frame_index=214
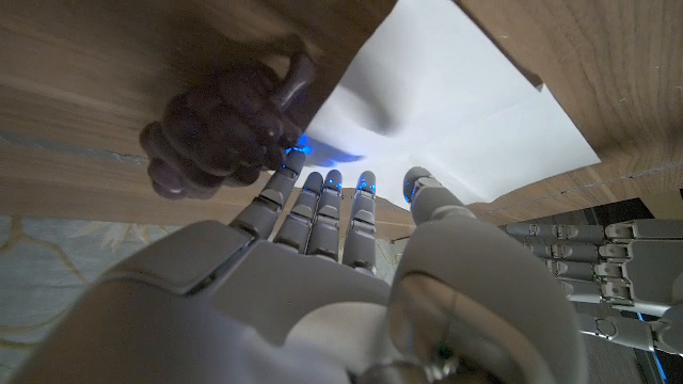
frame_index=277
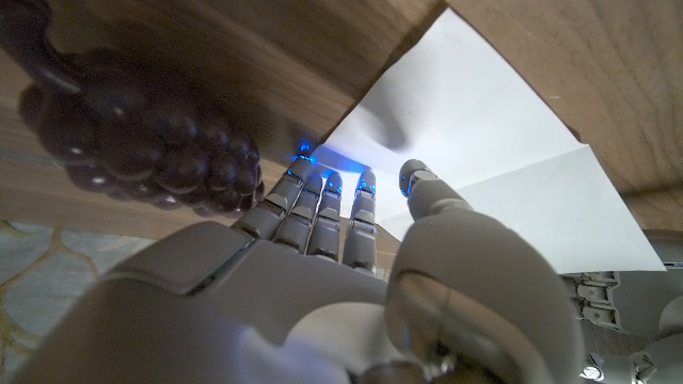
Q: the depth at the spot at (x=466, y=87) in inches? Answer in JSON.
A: {"value_in": 4.7}
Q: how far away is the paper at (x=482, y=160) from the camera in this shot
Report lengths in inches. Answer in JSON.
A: {"value_in": 6.9}
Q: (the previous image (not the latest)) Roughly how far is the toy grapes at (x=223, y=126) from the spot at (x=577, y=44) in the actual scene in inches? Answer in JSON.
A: {"value_in": 8.0}
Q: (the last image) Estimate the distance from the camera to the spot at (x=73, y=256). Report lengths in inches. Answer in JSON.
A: {"value_in": 13.9}
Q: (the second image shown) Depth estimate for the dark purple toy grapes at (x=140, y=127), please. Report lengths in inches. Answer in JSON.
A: {"value_in": 3.4}
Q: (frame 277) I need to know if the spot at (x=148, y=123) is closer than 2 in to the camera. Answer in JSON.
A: {"value": false}
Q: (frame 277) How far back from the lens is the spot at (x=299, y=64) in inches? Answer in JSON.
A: {"value_in": 4.3}
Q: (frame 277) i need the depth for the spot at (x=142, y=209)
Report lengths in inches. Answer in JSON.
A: {"value_in": 11.1}
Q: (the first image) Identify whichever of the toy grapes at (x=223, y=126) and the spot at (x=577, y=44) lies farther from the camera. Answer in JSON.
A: {"value": "spot at (x=577, y=44)"}
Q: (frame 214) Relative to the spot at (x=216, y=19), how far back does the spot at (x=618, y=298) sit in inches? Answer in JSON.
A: {"value_in": 5.0}
